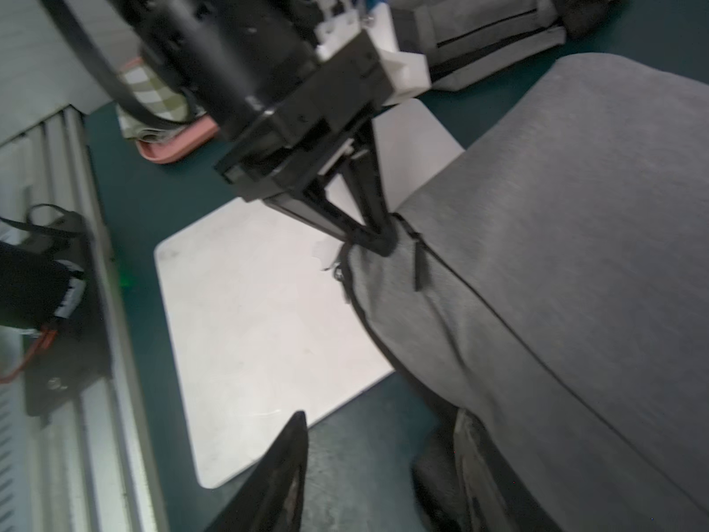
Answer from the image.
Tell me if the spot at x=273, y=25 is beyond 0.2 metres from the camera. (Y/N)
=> N
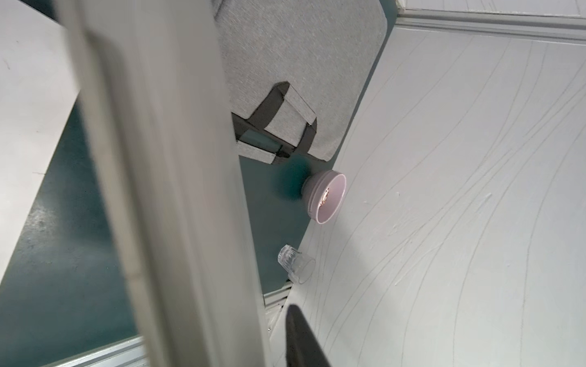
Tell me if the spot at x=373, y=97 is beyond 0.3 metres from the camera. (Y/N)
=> Y
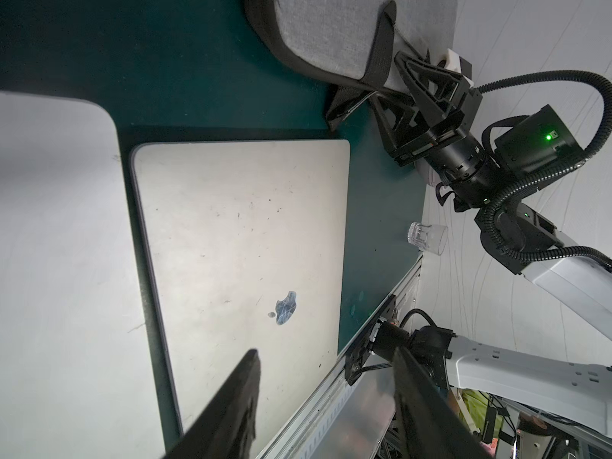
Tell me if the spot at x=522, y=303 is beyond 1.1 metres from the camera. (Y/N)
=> N
